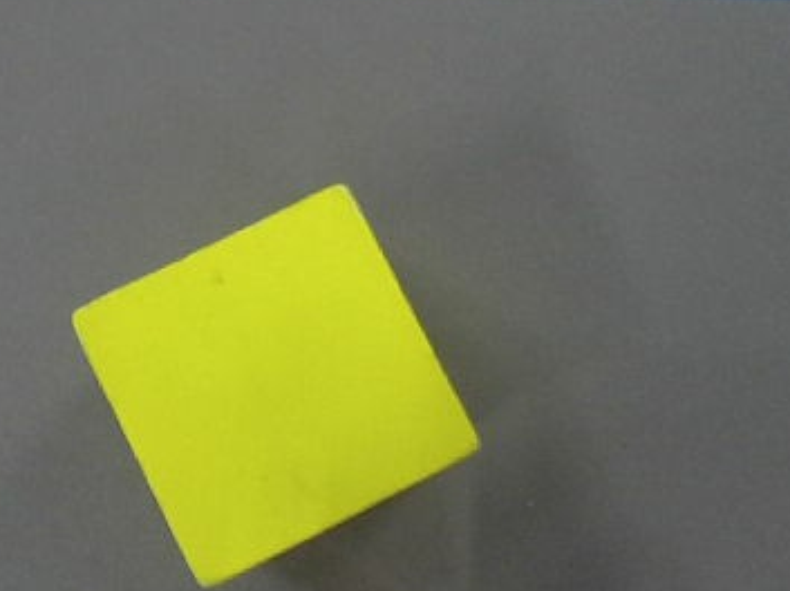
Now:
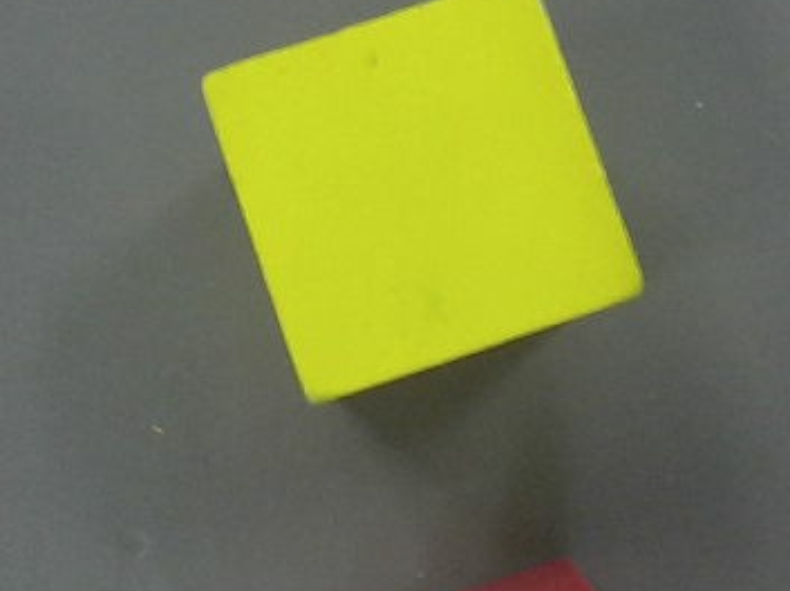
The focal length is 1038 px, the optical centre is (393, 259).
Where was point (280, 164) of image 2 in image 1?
[150, 383]
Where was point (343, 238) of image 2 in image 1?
[213, 440]
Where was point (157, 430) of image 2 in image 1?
out of view
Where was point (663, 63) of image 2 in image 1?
[498, 203]
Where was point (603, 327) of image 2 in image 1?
[477, 448]
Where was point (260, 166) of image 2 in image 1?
[132, 387]
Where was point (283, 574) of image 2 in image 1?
out of view
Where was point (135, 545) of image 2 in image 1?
out of view
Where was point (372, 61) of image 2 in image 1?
[219, 280]
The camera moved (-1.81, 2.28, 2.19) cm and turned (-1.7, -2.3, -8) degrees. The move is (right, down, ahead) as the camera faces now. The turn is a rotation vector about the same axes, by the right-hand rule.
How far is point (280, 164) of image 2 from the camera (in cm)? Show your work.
Same point in image 1: (150, 383)
Lens distortion: small
Corrected for the turn = (150, 383) rotated by (1.7, 2.3, 8) degrees = (181, 319)
Parallax in y = 319 - 164 = 155 px
Pixels from centre = 319 - 259 = 60 px
Depth = (focal length × move down - pixels from centre × move ahead) / parallax = (1038 × 2.28 - 60 × 2.19) / 155 = (2366.64 - 131.4) / 155 = 2235.24 / 155 = 14.4 cm
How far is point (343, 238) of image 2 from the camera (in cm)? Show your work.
Same point in image 1: (213, 440)
Lens distortion: small
Corrected for the turn = (213, 440) rotated by (1.7, 2.3, 8) degrees = (235, 384)
Parallax in y = 384 - 238 = 146 px
Pixels from centre = 384 - 259 = 125 px
Depth = (focal length × move down - pixels from centre × move ahead) / parallax = (1038 × 2.28 - 125 × 2.19) / 146 = (2366.64 - 273.75) / 146 = 2092.89 / 146 = 14.3 cm
